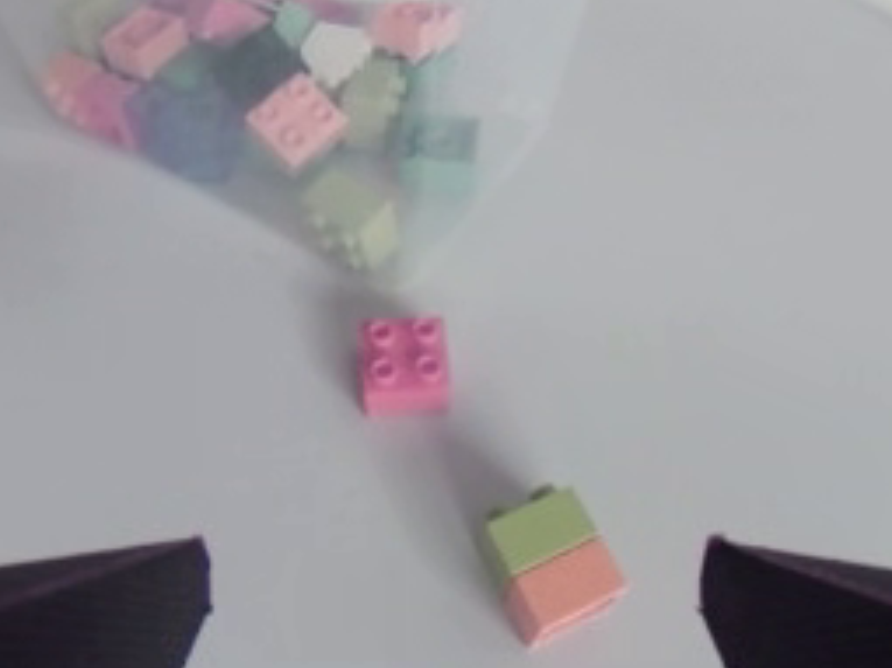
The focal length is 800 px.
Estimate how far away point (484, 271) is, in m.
0.335
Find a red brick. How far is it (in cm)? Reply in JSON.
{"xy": [404, 365], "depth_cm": 28.7}
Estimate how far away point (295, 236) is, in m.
0.334
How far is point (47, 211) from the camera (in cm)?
34.4
